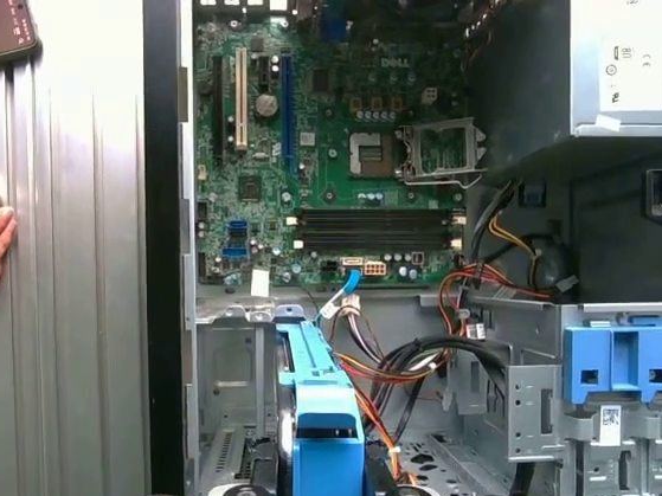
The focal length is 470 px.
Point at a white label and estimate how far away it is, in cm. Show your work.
Location: (611, 411)
Endpoints: (610, 405), (610, 445)
Span in pixels = 445 − 405 = 40 px
True span ≈ 2.6 cm
Distance = focal length × true span / span in pixels = 470 × 2.6 / 40 = 30.6 cm
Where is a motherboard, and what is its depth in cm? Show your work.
Location: (340, 148)
Endpoints: (336, 283), (338, 26)
Span in pixels = √((338 − 336)² + (283 − 26)²) = 257 px
True span ≈ 23.0 cm
Distance = focal length × true span / span in pixels = 470 × 23.0 / 257 = 42.1 cm
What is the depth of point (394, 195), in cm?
42.5
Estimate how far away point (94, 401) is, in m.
0.435
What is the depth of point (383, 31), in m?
0.420
